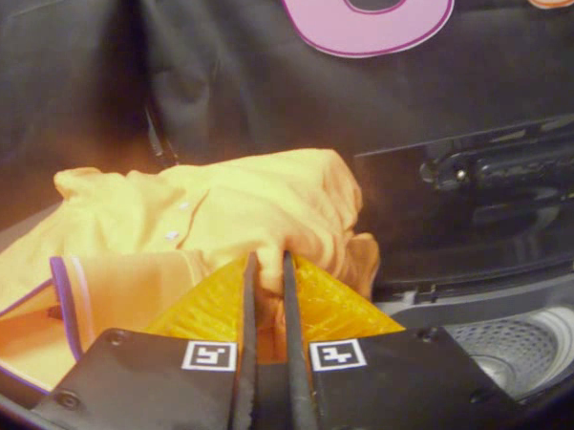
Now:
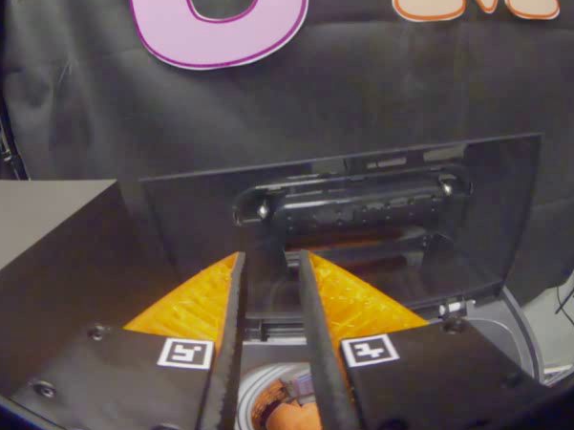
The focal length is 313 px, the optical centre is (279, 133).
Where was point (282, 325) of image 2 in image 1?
[449, 286]
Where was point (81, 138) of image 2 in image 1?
[240, 129]
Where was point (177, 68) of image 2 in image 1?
[337, 57]
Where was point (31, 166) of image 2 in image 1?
[187, 159]
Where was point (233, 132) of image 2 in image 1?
[396, 114]
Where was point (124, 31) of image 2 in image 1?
[276, 26]
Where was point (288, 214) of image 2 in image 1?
[487, 174]
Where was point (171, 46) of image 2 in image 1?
[330, 37]
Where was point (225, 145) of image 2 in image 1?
[389, 127]
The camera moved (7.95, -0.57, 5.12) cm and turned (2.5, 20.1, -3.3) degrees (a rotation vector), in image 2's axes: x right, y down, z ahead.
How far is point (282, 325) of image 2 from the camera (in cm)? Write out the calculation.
Same point in image 1: (449, 286)
Lens distortion: too large to triangulate
Depth by eye: about 27.9 cm
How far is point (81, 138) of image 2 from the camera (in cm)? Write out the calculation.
Same point in image 1: (240, 129)
Lens distortion: too large to triangulate
Depth by eye: about 47.2 cm
